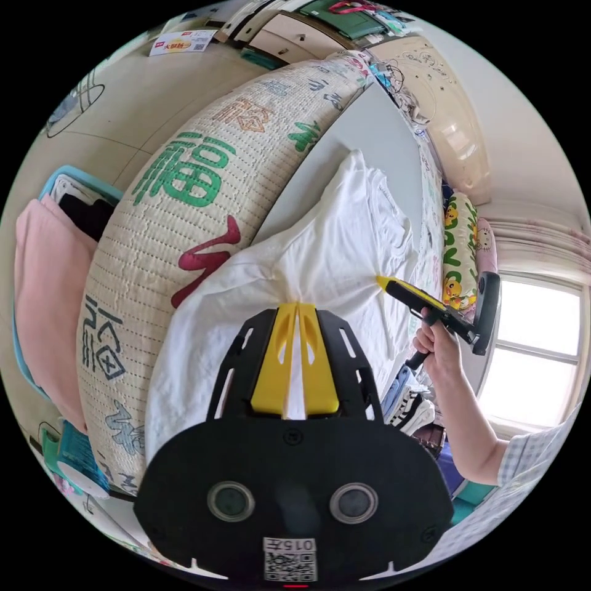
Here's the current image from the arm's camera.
Find the depth of the point at (202, 253). Use a full sentence.
The distance between the lens and the point at (202, 253) is 7.5 in.
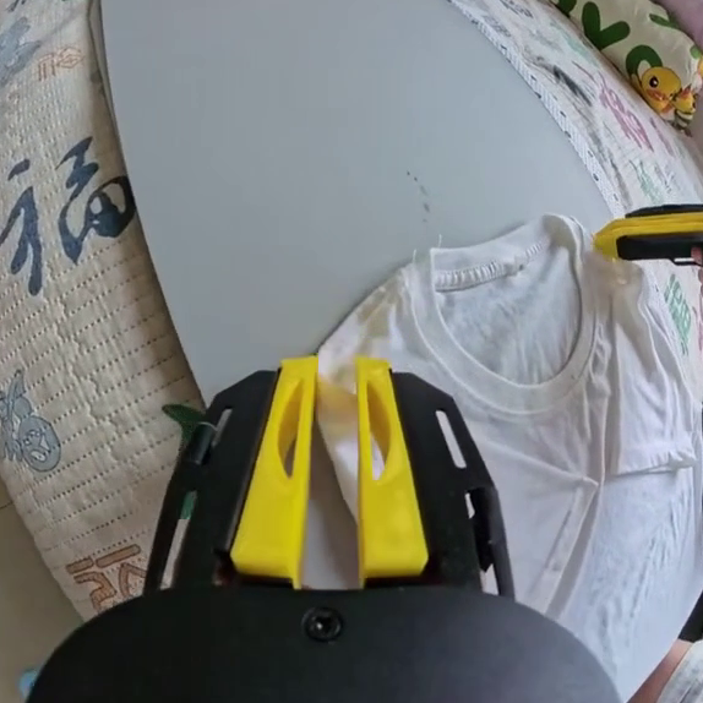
Find the depth of the point at (429, 163). Use a full sentence.
The distance between the lens and the point at (429, 163) is 12.8 in.
